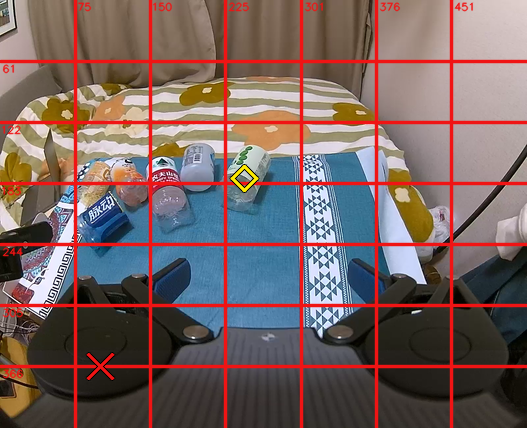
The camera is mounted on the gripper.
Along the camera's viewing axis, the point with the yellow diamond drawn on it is 37.6 centimetres out.
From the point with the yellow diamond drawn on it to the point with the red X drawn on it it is 34.8 centimetres.
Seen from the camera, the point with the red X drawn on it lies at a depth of 3.7 centimetres.
